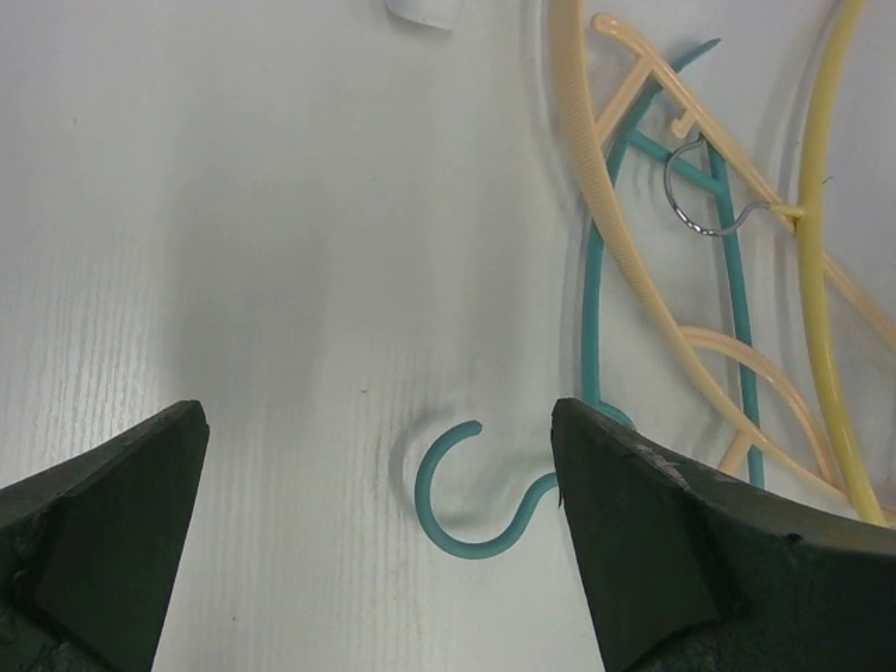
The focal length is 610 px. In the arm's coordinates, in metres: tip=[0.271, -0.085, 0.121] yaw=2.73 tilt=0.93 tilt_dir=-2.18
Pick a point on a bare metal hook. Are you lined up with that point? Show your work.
Bare metal hook: at (690, 146)
Where the gripper would land if lowered straight down: (313, 388)
Gap right in the image ≈ 0.185 m
Gap up in the image ≈ 0.116 m
Image right, in the arm's axes = (cos(yaw), sin(yaw)) = (cos(2.73), sin(2.73)) = (-0.916, 0.400)
Image up, in the arm's axes = (-sin(yaw), cos(yaw)) = (-0.400, -0.916)
Move = gap right × image right + gap up × image up = 0.185 × (-0.916, 0.400) + 0.116 × (-0.400, -0.916) = (-0.216, -0.032) m
Target = tip + move = (0.271, -0.085) + (-0.216, -0.032) = (0.055, -0.117) m
Length of the move = √((-0.216)² + (-0.032)²) = 0.218 m
Lined up (within 0.02 m)? 0.218 ≥ 0.02, so no
